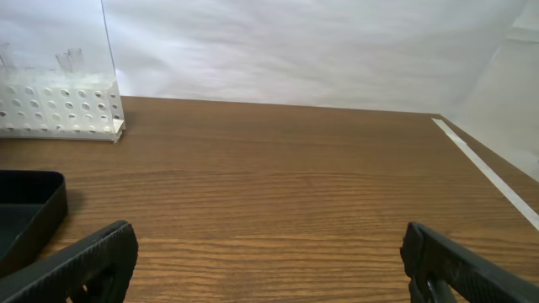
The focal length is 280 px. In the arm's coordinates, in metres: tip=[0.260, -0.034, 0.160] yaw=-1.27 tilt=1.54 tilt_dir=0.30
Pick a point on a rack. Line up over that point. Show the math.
Rack: at (58, 107)
Spot straight below the gripper: below the picture
Offset right in the picture ≈ -0.299 m
Offset up in the picture ≈ 0.297 m
Picture right, in the arm's axes = (cos(yaw), sin(yaw)) = (cos(-1.27), sin(-1.27)) = (0.296, -0.955)
Picture up, in the arm's axes = (-sin(yaw), cos(yaw)) = (0.955, 0.296)
Move = offset right × picture right + offset up × picture up = -0.299 × (0.296, -0.955) + 0.297 × (0.955, 0.296) = (0.195, 0.373) m
New position = tip + move = (0.260, -0.034) + (0.195, 0.373) = (0.455, 0.339) m
Distance to move = √(0.195² + 0.373²) = 0.421 m
Lined up to begin with (within 0.02 m)? 0.421 ≥ 0.02, so no
